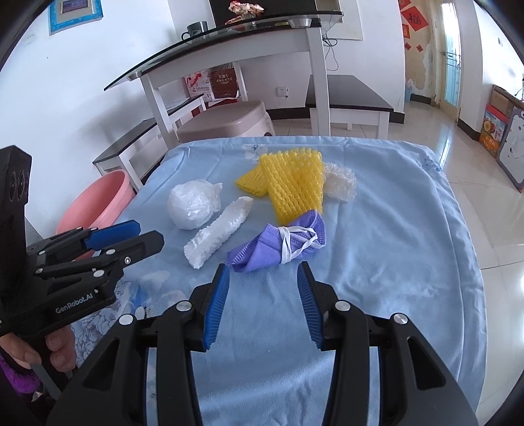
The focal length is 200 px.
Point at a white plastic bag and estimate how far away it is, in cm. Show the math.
Location: (193, 202)
Opposite edges: (192, 229), (195, 180)
Size in pixels = √((195 - 192)² + (229 - 180)²) = 49 px
Actual size ≈ 5.7 cm
Distance = focal length × actual size / size in pixels = 200 × 5.7 / 49 = 23.3 cm
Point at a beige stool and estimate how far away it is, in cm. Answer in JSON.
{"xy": [241, 119], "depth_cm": 54.8}
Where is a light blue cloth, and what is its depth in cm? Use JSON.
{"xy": [397, 250], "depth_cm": 17.0}
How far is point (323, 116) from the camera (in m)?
0.559
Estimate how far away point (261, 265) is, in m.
0.175
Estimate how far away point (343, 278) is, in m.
0.166
